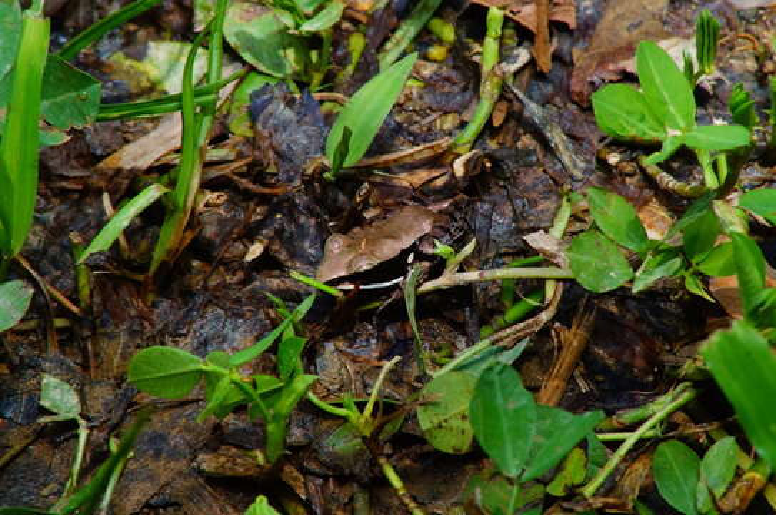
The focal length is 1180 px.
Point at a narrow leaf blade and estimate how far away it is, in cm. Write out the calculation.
Pixel: (369, 110)
Edge pixels: (330, 162), (413, 53)
Apparent size = √((413 - 330)² + (162 - 53)²) = 137 px
Physical size ≈ 4.5 cm
Distance from the camera = focal length · physical size / apparent size = 1180 · 4.5 / 137 = 38.8 cm
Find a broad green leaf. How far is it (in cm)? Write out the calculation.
Pixel: (503, 418)
Edge pixels: (495, 365), (513, 477)
Apparent size = √((513 - 495)² + (477 - 365)²) = 113 px
Physical size ≈ 2.9 cm
Distance from the camera = focal length · physical size / apparent size = 1180 · 2.9 / 113 = 30.3 cm
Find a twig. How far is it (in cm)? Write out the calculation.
Pixel: (495, 276)
Edge pixels: (418, 289), (570, 271)
Apparent size = √((570 - 418)² + (289 - 271)²) = 153 px
Physical size ≈ 4.7 cm
Distance from the camera = focal length · physical size / apparent size = 1180 · 4.7 / 153 = 36.2 cm
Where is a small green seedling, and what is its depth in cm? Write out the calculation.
Pixel: (229, 379)
Edge pixels: (127, 375), (313, 381)
Apparent size = √((313 - 127)² + (381 - 375)²) = 186 px
Physical size ≈ 5.1 cm
Distance from the camera = focal length · physical size / apparent size = 1180 · 5.1 / 186 = 32.4 cm
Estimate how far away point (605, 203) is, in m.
0.35
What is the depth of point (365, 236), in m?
0.38
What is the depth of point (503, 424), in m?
0.30
